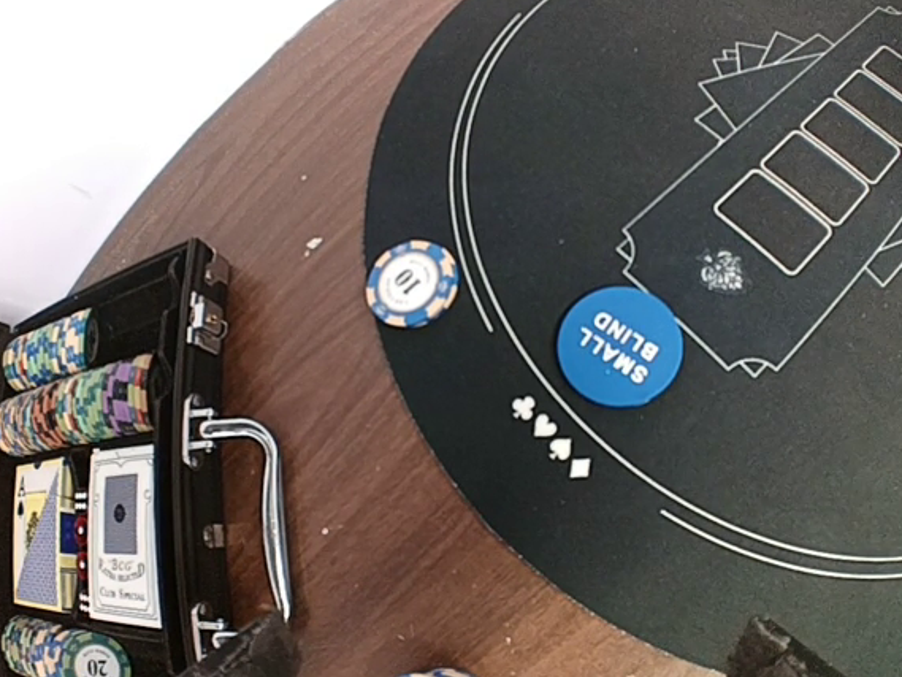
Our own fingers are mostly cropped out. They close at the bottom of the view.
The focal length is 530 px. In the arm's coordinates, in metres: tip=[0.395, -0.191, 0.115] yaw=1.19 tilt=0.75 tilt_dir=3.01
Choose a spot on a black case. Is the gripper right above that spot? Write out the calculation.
Black case: pixel (178, 322)
Where the gripper would land: (573, 597)
Offset right in the picture ≈ -0.180 m
Offset up in the picture ≈ 0.114 m
Picture right, in the arm's axes = (cos(yaw), sin(yaw)) = (cos(1.19), sin(1.19)) = (0.372, 0.928)
Picture up, in the arm's axes = (-sin(yaw), cos(yaw)) = (-0.928, 0.372)
Move = offset right · picture right + offset up · picture up = -0.180 · (0.372, 0.928) + 0.114 · (-0.928, 0.372) = (-0.173, -0.125) m
New position = tip + move = (0.395, -0.191) + (-0.173, -0.125) = (0.222, -0.316) m
Distance to move = √((-0.173)² + (-0.125)²) = 0.213 m
Lined up (within 0.02 m)? 0.213 ≥ 0.02, so no
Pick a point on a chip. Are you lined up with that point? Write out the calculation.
Chip: pixel (414, 279)
Where the gripper would land: (573, 597)
Offset right in the picture ≈ -0.062 m
Offset up in the picture ≈ 0.129 m
Picture right, in the arm's axes = (cos(yaw), sin(yaw)) = (cos(1.19), sin(1.19)) = (0.372, 0.928)
Picture up, in the arm's axes = (-sin(yaw), cos(yaw)) = (-0.928, 0.372)
Move = offset right · picture right + offset up · picture up = -0.062 · (0.372, 0.928) + 0.129 · (-0.928, 0.372) = (-0.143, -0.010) m
New position = tip + move = (0.395, -0.191) + (-0.143, -0.010) = (0.252, -0.201) m
Distance to move = √((-0.143)² + (-0.010)²) = 0.143 m
Lined up (within 0.02 m)? 0.143 ≥ 0.02, so no
